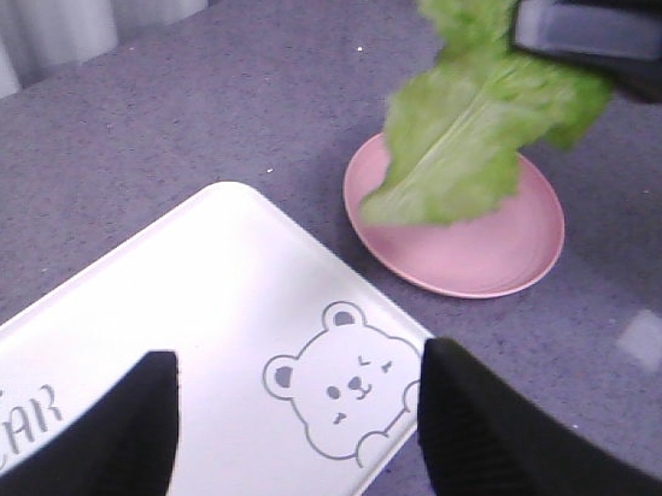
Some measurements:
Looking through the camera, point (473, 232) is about 54.5 centimeters away.
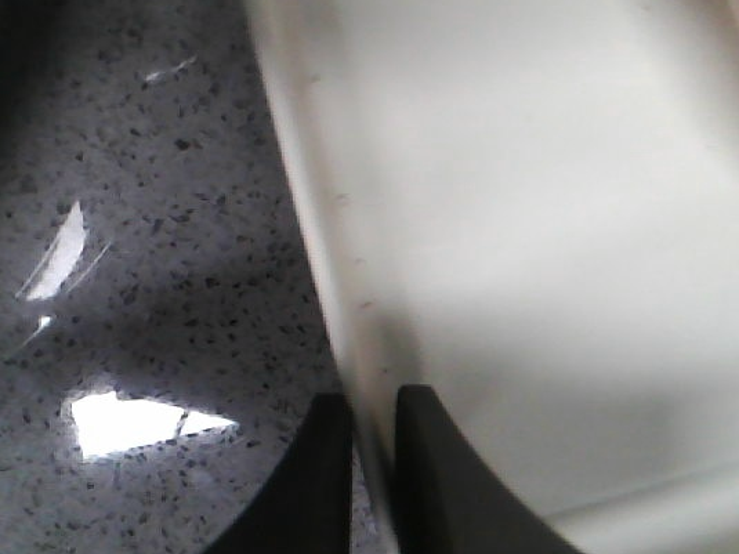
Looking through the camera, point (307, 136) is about 13.8 centimeters away.
